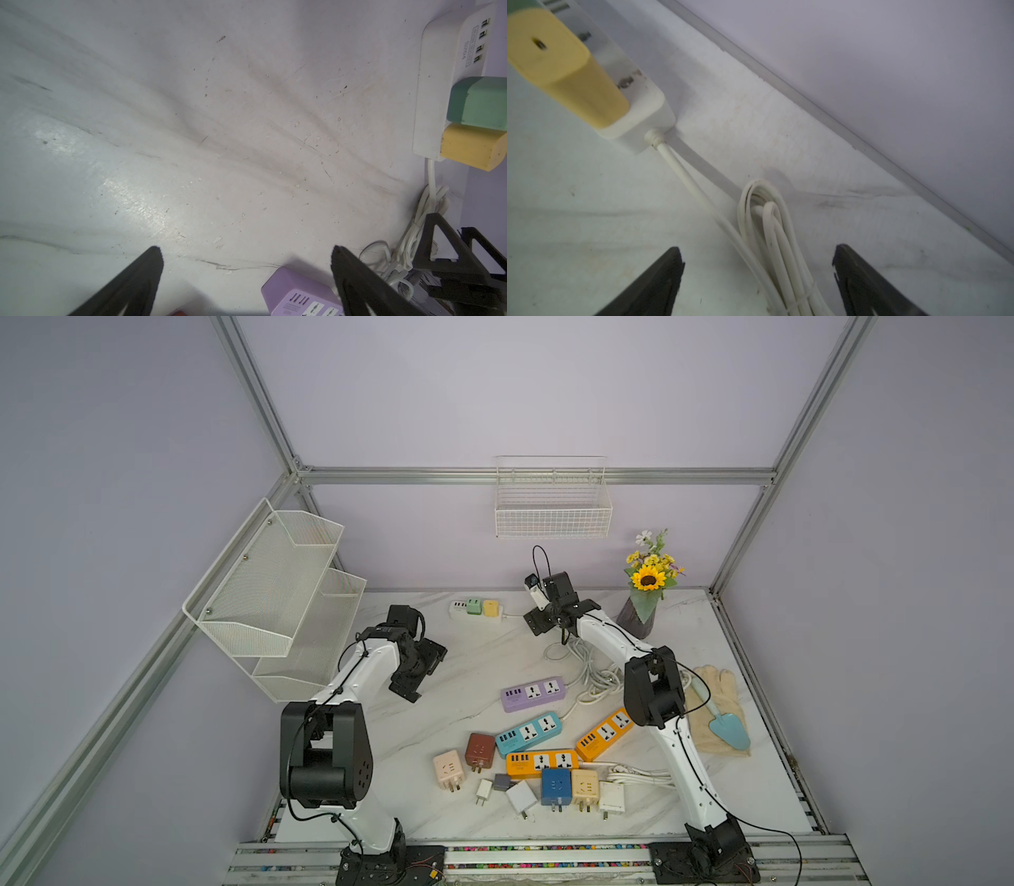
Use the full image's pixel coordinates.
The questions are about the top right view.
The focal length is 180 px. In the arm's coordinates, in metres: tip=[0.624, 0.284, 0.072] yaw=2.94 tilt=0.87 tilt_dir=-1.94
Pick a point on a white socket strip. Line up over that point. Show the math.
White socket strip: pixel (641, 115)
Where the gripper would land: (746, 249)
Gap right in the picture ≈ -0.079 m
Gap up in the picture ≈ 0.078 m
Picture right, in the arm's axes = (cos(yaw), sin(yaw)) = (cos(2.94), sin(2.94)) = (-0.980, 0.200)
Picture up, in the arm's axes = (-sin(yaw), cos(yaw)) = (-0.200, -0.980)
Move = gap right * picture right + gap up * picture up = -0.079 * (-0.980, 0.200) + 0.078 * (-0.200, -0.980) = (0.062, -0.092) m
New position = tip + move = (0.624, 0.284) + (0.062, -0.092) = (0.686, 0.192) m
Length of the move = sqrt(0.062^2 + (-0.092)^2) = 0.111 m
Lined up before the move (within 0.02 m)? 0.111 >= 0.02, so no
